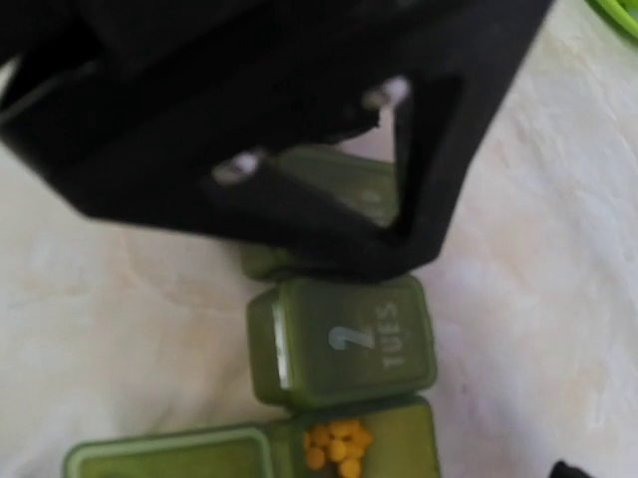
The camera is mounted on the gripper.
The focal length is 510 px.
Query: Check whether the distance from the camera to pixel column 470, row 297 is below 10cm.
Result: no
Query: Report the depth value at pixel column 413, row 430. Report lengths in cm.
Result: About 11.7cm from the camera.
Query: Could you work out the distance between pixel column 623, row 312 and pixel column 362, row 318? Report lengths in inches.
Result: About 5.9in, straight-line.
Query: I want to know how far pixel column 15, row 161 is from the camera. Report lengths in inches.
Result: About 4.3in.
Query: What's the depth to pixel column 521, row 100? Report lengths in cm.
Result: It's about 20.2cm away.
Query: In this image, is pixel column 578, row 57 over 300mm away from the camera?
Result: no
